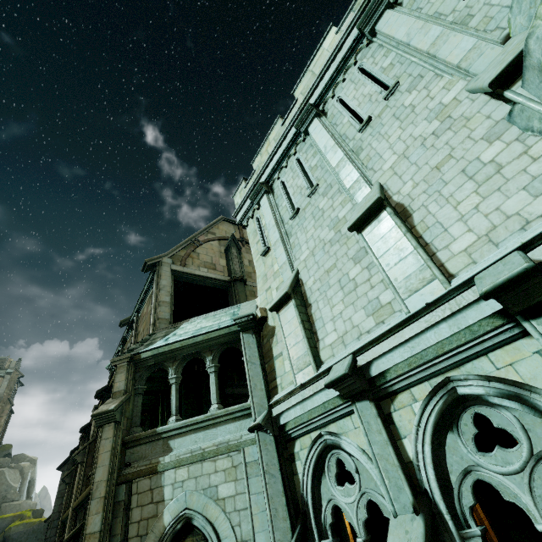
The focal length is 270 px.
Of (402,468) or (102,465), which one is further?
(102,465)

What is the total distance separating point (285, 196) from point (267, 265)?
2.80m

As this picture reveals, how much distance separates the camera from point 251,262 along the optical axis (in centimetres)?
1864

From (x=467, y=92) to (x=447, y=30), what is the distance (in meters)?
1.80

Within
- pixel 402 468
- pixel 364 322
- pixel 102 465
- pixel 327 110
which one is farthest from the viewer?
pixel 327 110

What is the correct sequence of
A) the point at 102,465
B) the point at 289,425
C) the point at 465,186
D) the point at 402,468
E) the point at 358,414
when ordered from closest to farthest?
the point at 402,468 → the point at 465,186 → the point at 358,414 → the point at 289,425 → the point at 102,465

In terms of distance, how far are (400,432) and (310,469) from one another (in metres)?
2.77

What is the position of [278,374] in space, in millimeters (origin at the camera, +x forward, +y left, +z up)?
(8008, -213, -3065)

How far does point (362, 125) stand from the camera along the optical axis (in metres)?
7.66

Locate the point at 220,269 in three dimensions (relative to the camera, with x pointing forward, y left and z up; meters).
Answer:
(16.52, 3.07, 0.08)

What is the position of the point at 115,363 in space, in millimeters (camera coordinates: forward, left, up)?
(9484, 5439, -3245)

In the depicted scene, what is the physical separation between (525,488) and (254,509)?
18.2 ft

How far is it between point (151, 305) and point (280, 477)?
375 inches

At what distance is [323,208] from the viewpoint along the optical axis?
8336 millimetres

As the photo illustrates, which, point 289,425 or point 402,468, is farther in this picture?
point 289,425

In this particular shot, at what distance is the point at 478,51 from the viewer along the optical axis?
5.22 meters

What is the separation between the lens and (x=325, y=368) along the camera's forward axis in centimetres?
605

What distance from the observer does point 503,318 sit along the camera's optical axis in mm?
3781

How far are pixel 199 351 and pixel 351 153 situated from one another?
26.5 feet

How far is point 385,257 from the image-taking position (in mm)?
5434

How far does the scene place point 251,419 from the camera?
26.0 ft

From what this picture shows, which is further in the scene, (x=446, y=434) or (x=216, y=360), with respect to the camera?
(x=216, y=360)

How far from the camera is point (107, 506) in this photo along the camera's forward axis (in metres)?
7.00
